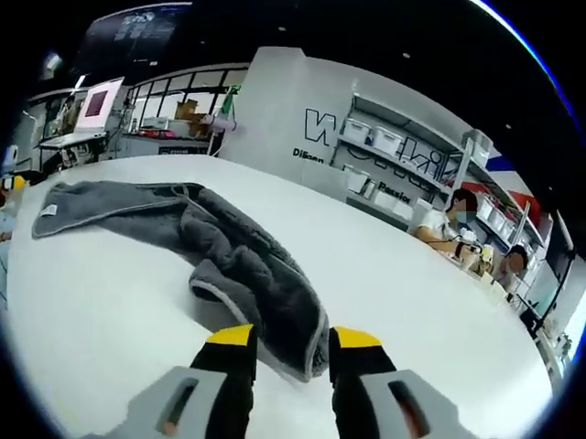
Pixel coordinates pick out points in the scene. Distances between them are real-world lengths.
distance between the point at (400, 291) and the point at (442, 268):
482 mm
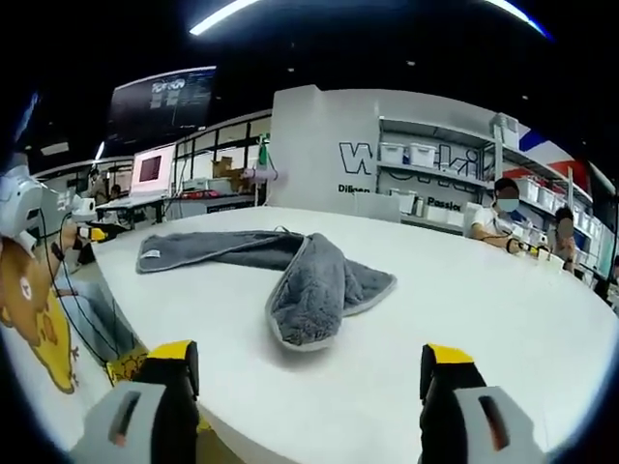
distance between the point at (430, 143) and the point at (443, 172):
817 mm
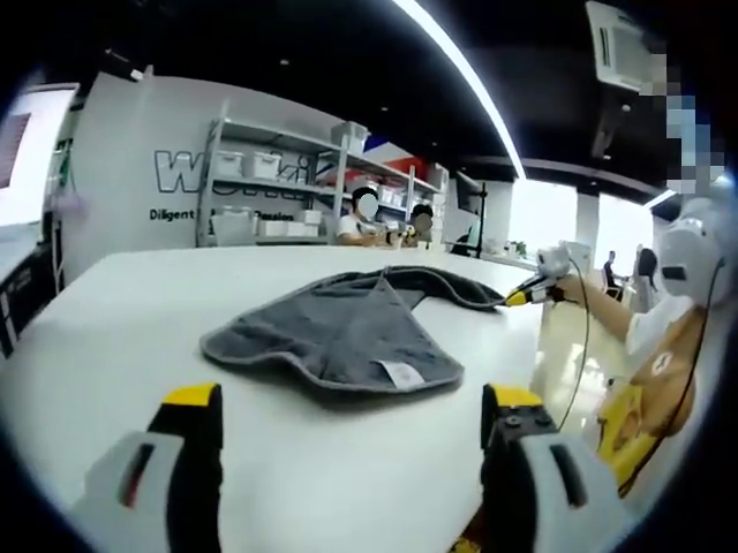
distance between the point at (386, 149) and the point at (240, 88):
2954 mm
